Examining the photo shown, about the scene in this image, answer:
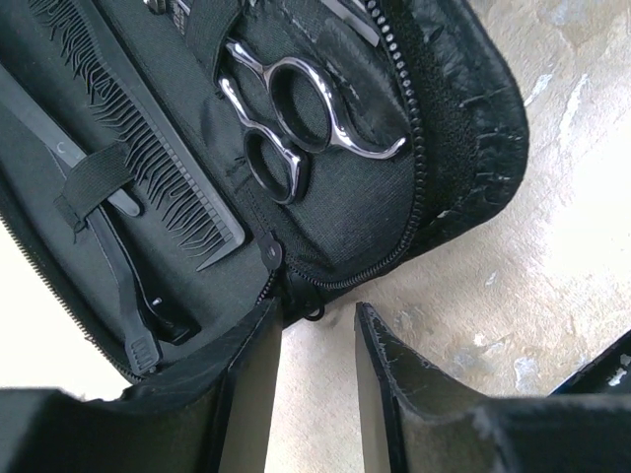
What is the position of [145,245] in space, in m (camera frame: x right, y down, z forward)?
(-0.064, 0.004, 0.164)

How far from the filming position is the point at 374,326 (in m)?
0.112

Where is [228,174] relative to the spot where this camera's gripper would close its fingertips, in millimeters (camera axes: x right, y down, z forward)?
(-31, -47, 1)

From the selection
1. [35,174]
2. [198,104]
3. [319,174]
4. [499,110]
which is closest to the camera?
[499,110]

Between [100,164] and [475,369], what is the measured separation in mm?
154

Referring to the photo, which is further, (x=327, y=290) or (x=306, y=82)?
(x=327, y=290)

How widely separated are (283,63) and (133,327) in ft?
0.334

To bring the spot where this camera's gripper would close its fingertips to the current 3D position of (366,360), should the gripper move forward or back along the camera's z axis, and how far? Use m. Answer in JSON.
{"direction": "back", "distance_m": 0.058}

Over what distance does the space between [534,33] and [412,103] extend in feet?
0.273

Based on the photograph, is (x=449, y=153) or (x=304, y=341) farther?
(x=304, y=341)

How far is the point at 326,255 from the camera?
0.132m

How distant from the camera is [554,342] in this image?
0.136 meters

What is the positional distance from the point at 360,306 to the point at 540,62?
94 mm

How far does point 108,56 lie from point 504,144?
5.68 inches

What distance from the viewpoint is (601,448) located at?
0.030 m

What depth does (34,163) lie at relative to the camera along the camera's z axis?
0.169m

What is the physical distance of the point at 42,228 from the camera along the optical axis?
0.569ft

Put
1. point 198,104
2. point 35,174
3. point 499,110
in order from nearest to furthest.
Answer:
point 499,110 < point 198,104 < point 35,174

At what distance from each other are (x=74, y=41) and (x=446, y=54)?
0.484 feet

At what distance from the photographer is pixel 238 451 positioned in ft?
0.260

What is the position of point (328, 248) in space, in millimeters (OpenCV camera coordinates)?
(4, 4, 131)

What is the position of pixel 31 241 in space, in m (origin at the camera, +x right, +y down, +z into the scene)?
(-0.112, 0.002, 0.173)

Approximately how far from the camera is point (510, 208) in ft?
0.443

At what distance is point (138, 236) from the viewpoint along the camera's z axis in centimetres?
16.4

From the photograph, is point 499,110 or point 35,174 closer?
point 499,110

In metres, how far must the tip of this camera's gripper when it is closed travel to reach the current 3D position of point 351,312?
0.015

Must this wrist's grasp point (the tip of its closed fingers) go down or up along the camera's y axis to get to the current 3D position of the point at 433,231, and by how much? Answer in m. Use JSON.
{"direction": "up", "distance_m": 0.027}
